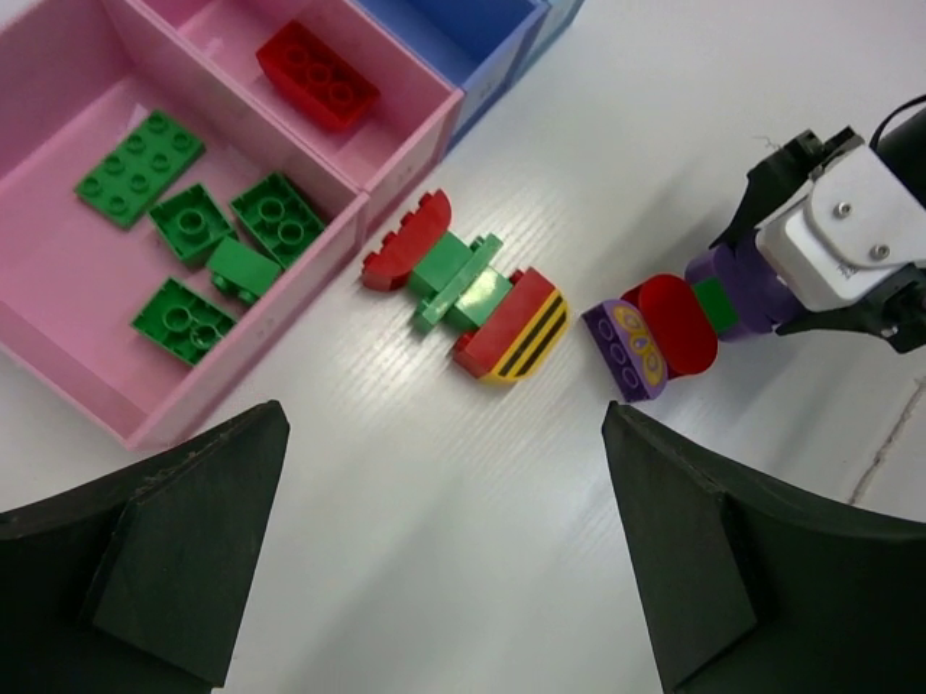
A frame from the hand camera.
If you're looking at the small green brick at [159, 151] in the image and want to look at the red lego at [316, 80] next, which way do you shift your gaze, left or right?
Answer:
Right.
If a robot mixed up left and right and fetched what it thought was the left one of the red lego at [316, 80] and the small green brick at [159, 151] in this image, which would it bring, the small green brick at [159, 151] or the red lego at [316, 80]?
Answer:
The red lego.
